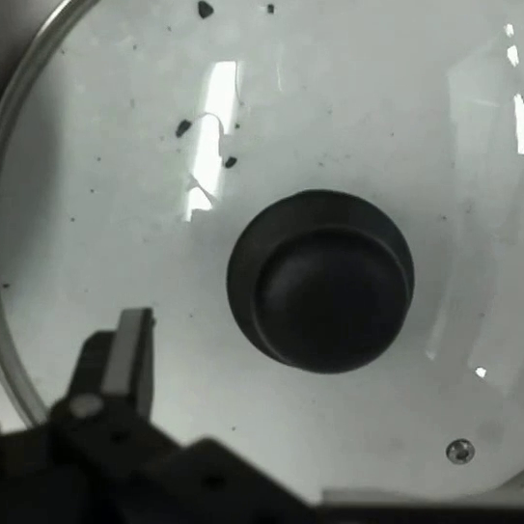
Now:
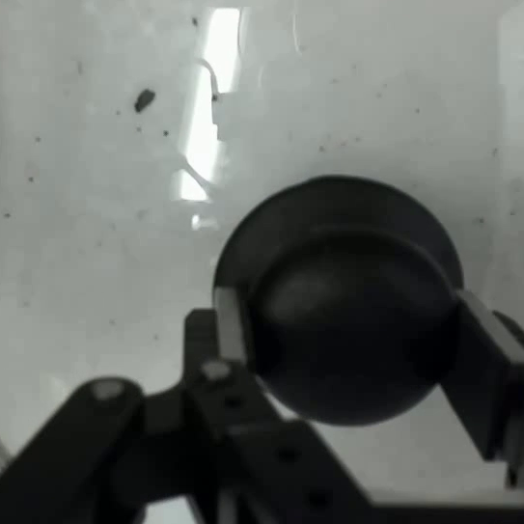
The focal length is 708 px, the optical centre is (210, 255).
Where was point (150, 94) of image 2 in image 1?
[187, 123]
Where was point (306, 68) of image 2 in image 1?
[307, 103]
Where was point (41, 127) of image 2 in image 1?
[100, 150]
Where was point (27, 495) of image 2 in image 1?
on the gripper
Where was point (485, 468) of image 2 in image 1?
[453, 414]
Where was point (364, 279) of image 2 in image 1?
[357, 251]
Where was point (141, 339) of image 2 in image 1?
[178, 317]
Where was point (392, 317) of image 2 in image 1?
[378, 278]
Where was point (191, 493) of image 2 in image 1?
on the gripper
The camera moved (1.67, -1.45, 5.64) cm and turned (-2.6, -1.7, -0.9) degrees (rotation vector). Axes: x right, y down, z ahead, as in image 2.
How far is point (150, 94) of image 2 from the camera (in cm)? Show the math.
In image 1: (187, 123)
Lens distortion: small
Corrected for the turn = (187, 123) rotated by (2.6, 1.7, 0.9) degrees = (210, 89)
Shift in x = 210 - 150 = 60 px
Pixels from centre = 210 - 210 = 0 px
Depth = (focal length * move right - pixels from centre * move ahead) / shift = (708 * 1.67 - 0 * 5.64) / 60 = (1182.36 - 0) / 60 = 1182.36 / 60 = 19.7 cm
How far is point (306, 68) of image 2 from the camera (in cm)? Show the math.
In image 1: (307, 103)
Lens distortion: small
Corrected for the turn = (307, 103) rotated by (2.6, 1.7, 0.9) degrees = (332, 70)
Shift in x = 332 - 306 = 26 px
Pixels from centre = 332 - 210 = 122 px
Depth = (focal length * move right - pixels from centre * move ahead) / shift = (708 * 1.67 - 122 * 5.64) / 26 = (1182.36 - 688.08) / 26 = 494.28 / 26 = 19.0 cm
